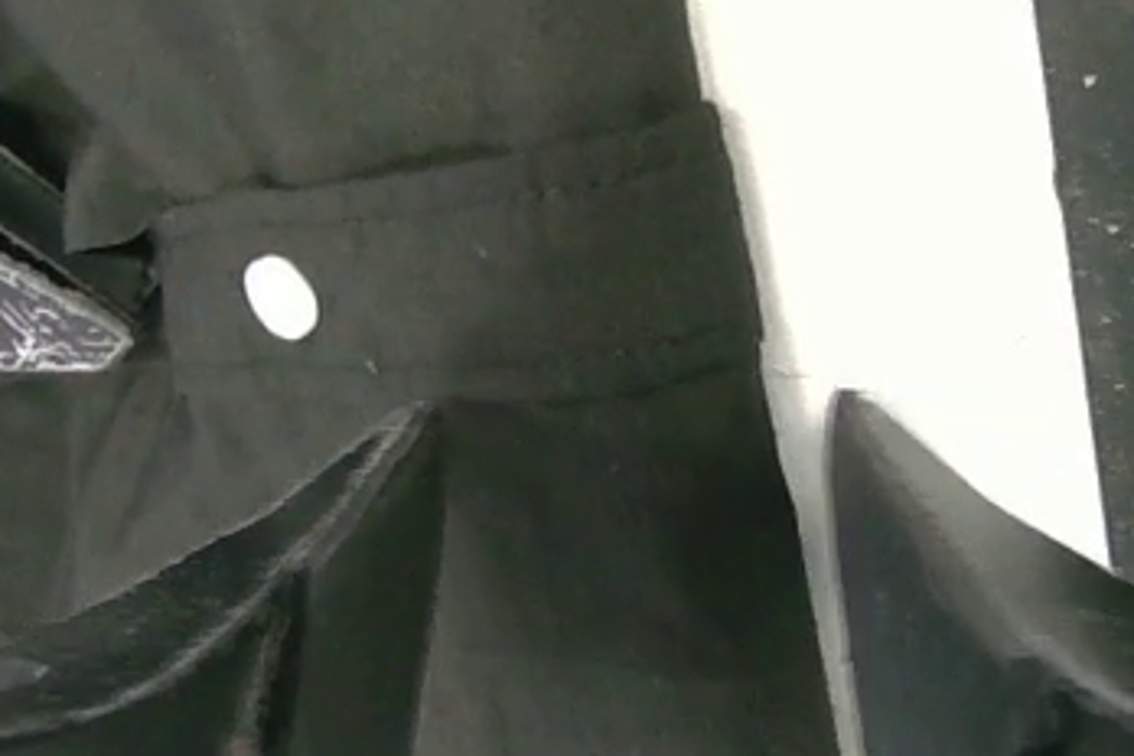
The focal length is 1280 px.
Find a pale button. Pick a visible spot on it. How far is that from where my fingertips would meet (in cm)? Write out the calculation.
Where the fingertips would meet: at (632, 435), depth: about 14.9 cm
Pale button: at (275, 291), depth: about 19.8 cm
Ahead = object depth - fingertip depth = 19.8 - 14.9 = 4.9 cm
Right of the fingertips: about -5.6 cm
Down from the fingertips: about -1.6 cm
Distance = sqrt(ahead^2 + right^2 + down^2) = sqrt(4.9^2 + (-5.6)^2 + (-1.6)^2) = 7.6 cm
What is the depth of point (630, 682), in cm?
17.2
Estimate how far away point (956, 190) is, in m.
0.14
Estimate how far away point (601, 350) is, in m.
0.17
